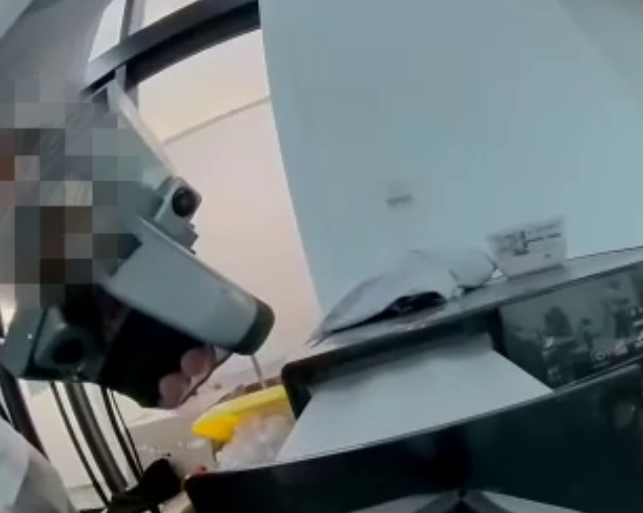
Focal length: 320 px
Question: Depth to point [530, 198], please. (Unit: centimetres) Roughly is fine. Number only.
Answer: 100

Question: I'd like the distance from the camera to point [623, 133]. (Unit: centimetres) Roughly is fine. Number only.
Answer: 93

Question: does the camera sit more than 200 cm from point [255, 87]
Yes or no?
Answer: no

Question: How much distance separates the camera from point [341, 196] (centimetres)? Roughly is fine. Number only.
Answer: 117

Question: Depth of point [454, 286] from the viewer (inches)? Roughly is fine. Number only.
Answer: 18

